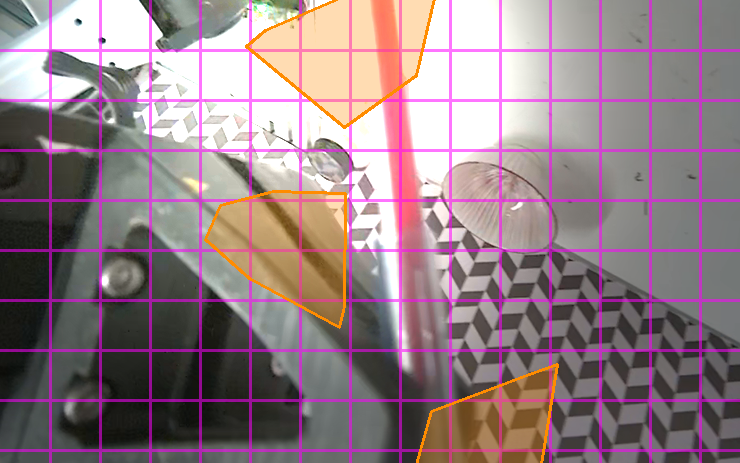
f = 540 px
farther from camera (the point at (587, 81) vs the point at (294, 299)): the point at (587, 81)
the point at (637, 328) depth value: 61.9 cm
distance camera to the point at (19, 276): 11.8 cm
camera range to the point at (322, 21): 53.9 cm
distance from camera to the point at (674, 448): 56.1 cm
